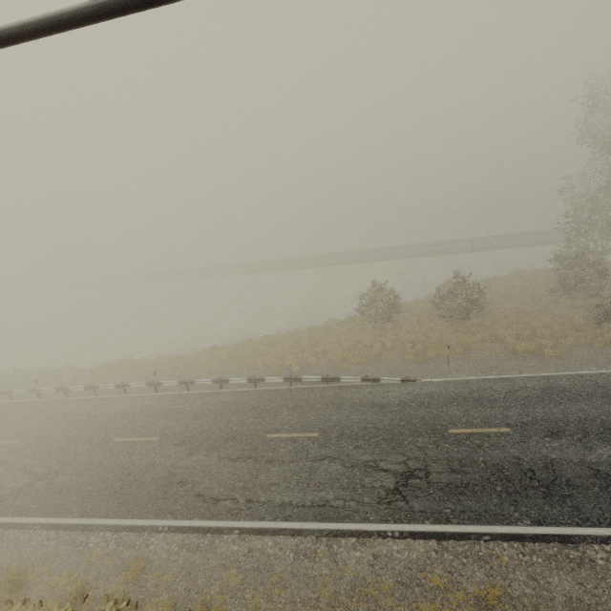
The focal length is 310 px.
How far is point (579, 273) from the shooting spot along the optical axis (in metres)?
21.9

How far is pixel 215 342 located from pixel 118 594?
665 inches

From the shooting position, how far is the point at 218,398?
16328 mm

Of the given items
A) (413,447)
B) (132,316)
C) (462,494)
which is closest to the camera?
(462,494)

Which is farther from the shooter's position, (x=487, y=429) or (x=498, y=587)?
(x=487, y=429)

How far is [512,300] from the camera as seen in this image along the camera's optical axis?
22.6 meters

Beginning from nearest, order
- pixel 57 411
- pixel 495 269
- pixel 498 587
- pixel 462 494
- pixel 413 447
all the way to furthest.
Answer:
pixel 498 587
pixel 462 494
pixel 413 447
pixel 57 411
pixel 495 269

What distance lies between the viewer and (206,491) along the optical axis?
11.1 m

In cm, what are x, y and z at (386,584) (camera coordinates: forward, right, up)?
(797, 211, -729)

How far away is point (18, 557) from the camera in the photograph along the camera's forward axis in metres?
10.0

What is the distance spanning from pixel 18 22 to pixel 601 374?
20.0m

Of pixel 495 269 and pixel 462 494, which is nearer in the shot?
pixel 462 494

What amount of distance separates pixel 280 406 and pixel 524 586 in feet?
33.4

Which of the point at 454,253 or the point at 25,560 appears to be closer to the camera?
the point at 25,560

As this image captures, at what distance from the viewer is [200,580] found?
8.64 m

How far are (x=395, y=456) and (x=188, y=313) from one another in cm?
2752

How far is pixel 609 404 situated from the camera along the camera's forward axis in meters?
12.2

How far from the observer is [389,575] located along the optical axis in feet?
26.8

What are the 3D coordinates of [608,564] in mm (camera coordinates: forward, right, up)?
(7730, 7670, -6559)
